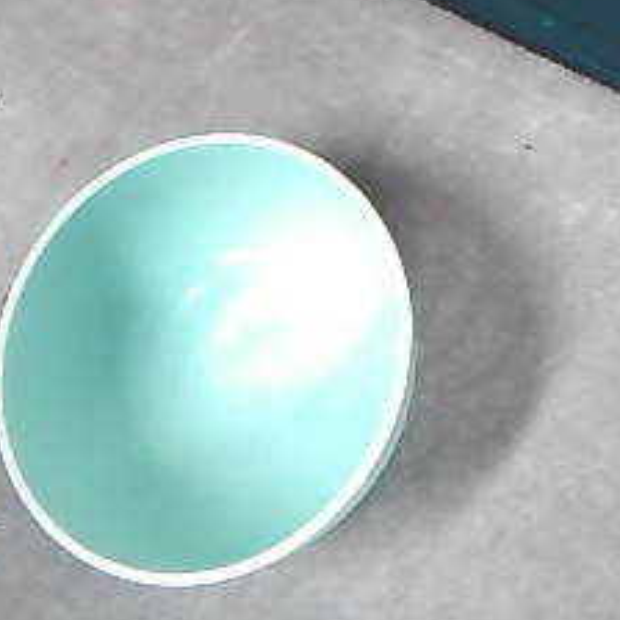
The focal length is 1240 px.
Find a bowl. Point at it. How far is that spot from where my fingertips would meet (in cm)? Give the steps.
Where the fingertips would meet: at (347, 451), depth ≈ 12.3 cm
Bowl: at (200, 377), depth ≈ 38.4 cm
Forward = object depth − fingertip depth = 38.4 − 12.3 = 26.1 cm
Right of the fingertips ≈ -4.3 cm
Down from the fingertips ≈ 4.0 cm
Straight-line distance = √(forward² + right² + down²) = √(26.1² + (-4.3)² + 4.0²) = 26.8 cm
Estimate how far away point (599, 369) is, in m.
0.35
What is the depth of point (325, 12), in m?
0.42
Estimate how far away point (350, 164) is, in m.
0.40
